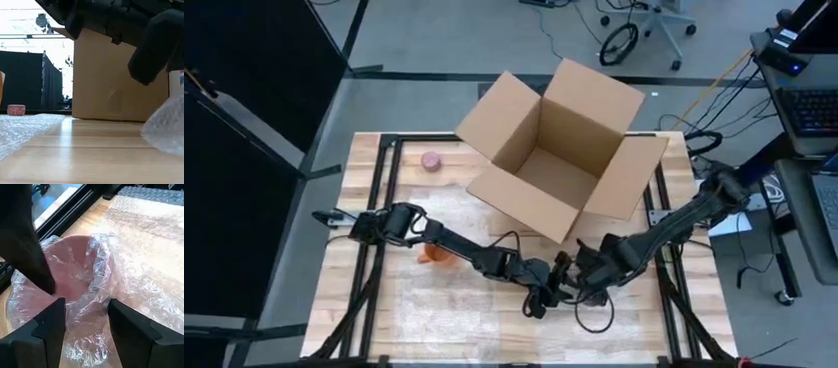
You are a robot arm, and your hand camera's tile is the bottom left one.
- Operator question: how far should I jog the arm left/right and up/down to center on the bubble wrap at (86,318) (inches)?
- 0.0 inches left, then 0.4 inches down.
